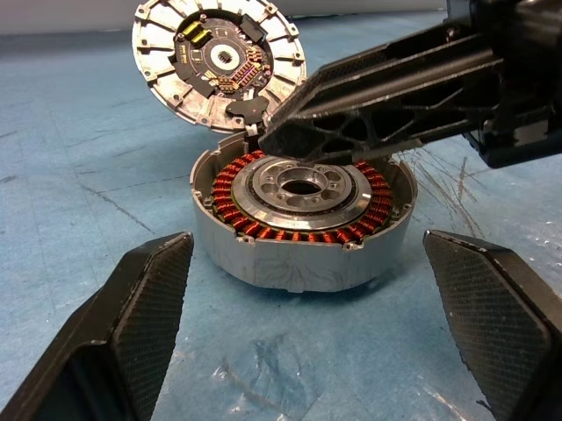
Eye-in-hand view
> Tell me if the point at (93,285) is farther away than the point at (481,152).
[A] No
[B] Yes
[B]
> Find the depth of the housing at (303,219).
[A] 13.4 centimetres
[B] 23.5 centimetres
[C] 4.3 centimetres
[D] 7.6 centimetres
[A]
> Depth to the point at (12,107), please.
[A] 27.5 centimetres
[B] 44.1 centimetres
[A]
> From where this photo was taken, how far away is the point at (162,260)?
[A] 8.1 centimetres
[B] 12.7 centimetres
[A]
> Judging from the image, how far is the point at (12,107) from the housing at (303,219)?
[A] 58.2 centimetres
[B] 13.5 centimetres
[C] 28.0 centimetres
[C]
